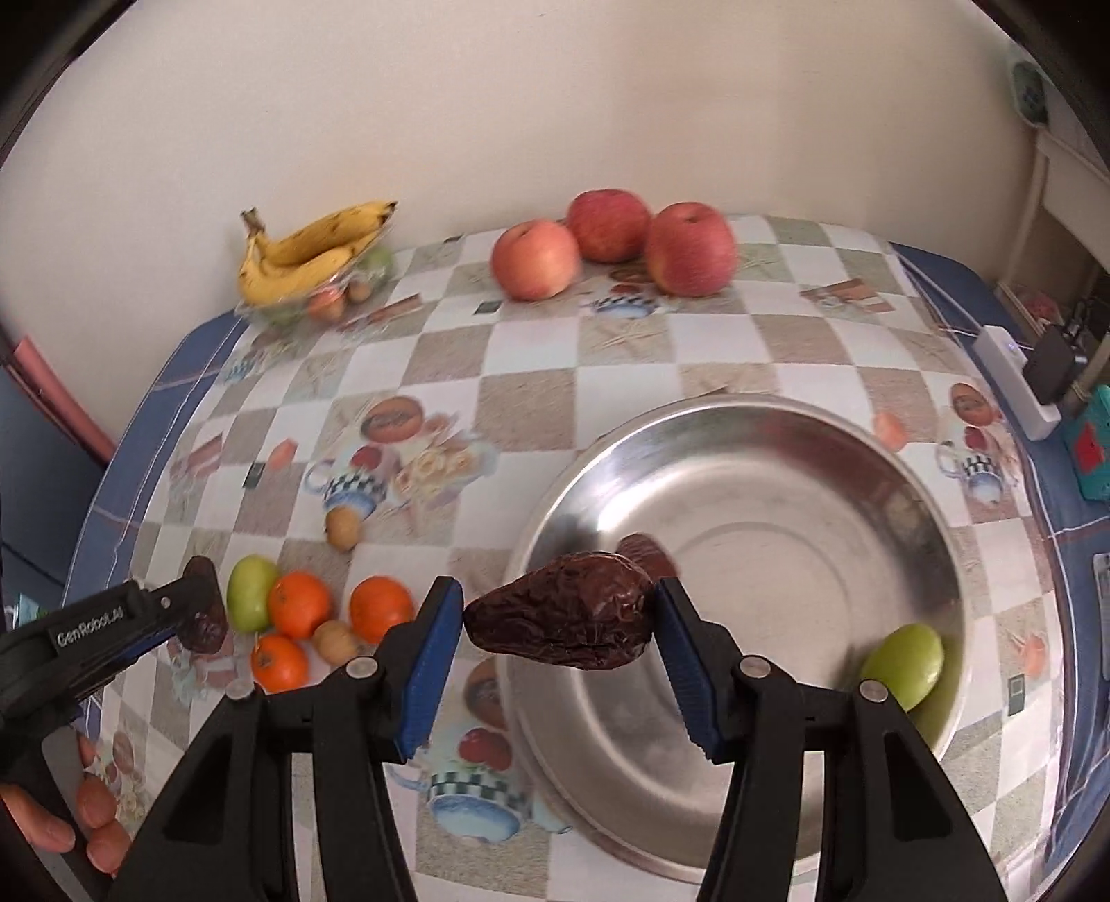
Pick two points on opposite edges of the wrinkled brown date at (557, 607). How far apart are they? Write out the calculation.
Physical span ≈ 2.9 cm
Opposite edges: (557, 558), (557, 664)
Span in pixels = 664 - 558 = 106 px
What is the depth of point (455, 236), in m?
0.43
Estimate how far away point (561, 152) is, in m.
0.35
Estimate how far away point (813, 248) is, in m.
0.32
